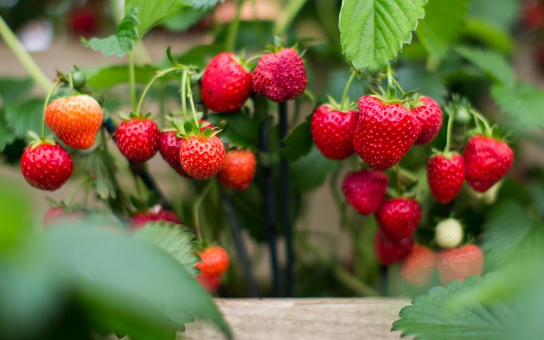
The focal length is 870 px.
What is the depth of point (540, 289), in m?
0.328
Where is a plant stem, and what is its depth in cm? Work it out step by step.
Pixel: (198, 208)
Endpoints: (198, 239), (209, 181)
Apparent size = √((209 - 198)² + (239 - 181)²) = 59 px
Actual size ≈ 4.1 cm
Distance from the camera = focal length · actual size / apparent size = 870 · 4.1 / 59 = 60.5 cm
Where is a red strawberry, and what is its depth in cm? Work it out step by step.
Pixel: (383, 132)
Endpoints: (382, 169), (385, 103)
Apparent size = √((385 - 382)² + (169 - 103)²) = 66 px
Actual size ≈ 3.8 cm
Distance from the camera = focal length · actual size / apparent size = 870 · 3.8 / 66 = 50.1 cm
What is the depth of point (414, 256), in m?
0.610
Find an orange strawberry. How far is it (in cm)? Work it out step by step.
Pixel: (75, 120)
Endpoints: (48, 105), (96, 132)
Apparent size = √((96 - 48)² + (132 - 105)²) = 55 px
Actual size ≈ 3.2 cm
Distance from the camera = focal length · actual size / apparent size = 870 · 3.2 / 55 = 50.6 cm
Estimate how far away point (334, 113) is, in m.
0.516
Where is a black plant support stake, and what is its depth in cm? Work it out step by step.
Pixel: (286, 198)
Endpoints: (283, 101), (291, 295)
Apparent size = √((291 - 283)² + (295 - 101)²) = 194 px
Actual size ≈ 13.7 cm
Distance from the camera = focal length · actual size / apparent size = 870 · 13.7 / 194 = 61.4 cm
